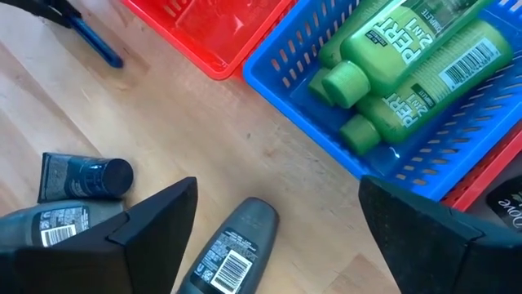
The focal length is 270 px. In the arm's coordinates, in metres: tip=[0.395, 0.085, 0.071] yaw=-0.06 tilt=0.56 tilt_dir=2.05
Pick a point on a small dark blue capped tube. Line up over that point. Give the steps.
Small dark blue capped tube: pixel (86, 178)
Where the gripper would land: (310, 185)
Gap right in the image: about -0.164 m
Gap up in the image: about 0.004 m
Image right, in the arm's axes = (cos(yaw), sin(yaw)) = (cos(-0.06), sin(-0.06)) = (0.998, -0.060)
Image up, in the arm's axes = (-sin(yaw), cos(yaw)) = (0.060, 0.998)
Move = gap right * image right + gap up * image up = -0.164 * (0.998, -0.060) + 0.004 * (0.060, 0.998) = (-0.163, 0.014) m
New position = tip + move = (0.395, 0.085) + (-0.163, 0.014) = (0.232, 0.099) m
Length of the move = sqrt((-0.163)^2 + 0.014^2) = 0.164 m
Lined up before the move (within 0.02 m)? 0.164 >= 0.02, so no
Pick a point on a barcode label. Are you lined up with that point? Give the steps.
Barcode label: pixel (231, 274)
Where the gripper would land: (310, 185)
Gap right in the image: about -0.043 m
Gap up in the image: about -0.053 m
Image right, in the arm's axes = (cos(yaw), sin(yaw)) = (cos(-0.06), sin(-0.06)) = (0.998, -0.060)
Image up, in the arm's axes = (-sin(yaw), cos(yaw)) = (0.060, 0.998)
Move = gap right * image right + gap up * image up = -0.043 * (0.998, -0.060) + (-0.053) * (0.060, 0.998) = (-0.046, -0.050) m
New position = tip + move = (0.395, 0.085) + (-0.046, -0.050) = (0.349, 0.035) m
Length of the move = sqrt((-0.046)^2 + (-0.050)^2) = 0.068 m
Lined up (within 0.02 m)? 0.068 >= 0.02, so no
